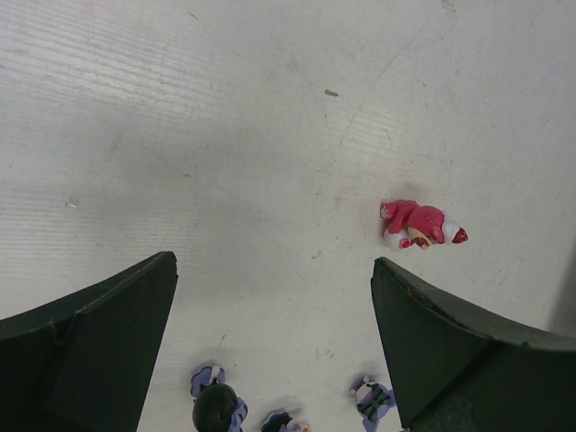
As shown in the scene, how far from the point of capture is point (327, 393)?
1.175 feet

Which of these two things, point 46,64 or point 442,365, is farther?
point 46,64

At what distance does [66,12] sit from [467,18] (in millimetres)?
302

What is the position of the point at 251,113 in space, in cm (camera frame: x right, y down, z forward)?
(-2.5, -7.2, 25.5)

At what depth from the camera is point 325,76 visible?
0.889ft

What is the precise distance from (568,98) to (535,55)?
0.076m

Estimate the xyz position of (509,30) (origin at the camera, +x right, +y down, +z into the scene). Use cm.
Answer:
(20.3, -16.9, 33.3)

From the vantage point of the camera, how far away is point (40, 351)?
0.067 metres

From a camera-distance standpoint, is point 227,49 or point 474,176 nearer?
point 227,49

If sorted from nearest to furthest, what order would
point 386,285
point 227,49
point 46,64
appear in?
point 386,285 → point 46,64 → point 227,49

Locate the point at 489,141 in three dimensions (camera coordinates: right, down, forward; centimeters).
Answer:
(19.9, -7.4, 35.9)

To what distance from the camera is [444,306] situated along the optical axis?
9.1 cm

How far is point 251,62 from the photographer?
0.246 m

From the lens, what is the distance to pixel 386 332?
0.125 m

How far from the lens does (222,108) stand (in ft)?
0.808

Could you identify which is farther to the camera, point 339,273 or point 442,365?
point 339,273

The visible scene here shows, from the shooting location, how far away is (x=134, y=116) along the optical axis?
0.739 ft

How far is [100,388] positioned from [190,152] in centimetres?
17.9

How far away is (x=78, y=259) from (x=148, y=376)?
0.475 feet

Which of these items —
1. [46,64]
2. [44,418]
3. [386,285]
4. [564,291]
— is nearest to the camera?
[44,418]

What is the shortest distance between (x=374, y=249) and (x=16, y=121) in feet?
0.920

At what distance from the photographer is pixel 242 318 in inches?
11.62

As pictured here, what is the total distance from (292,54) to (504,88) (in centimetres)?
22.4
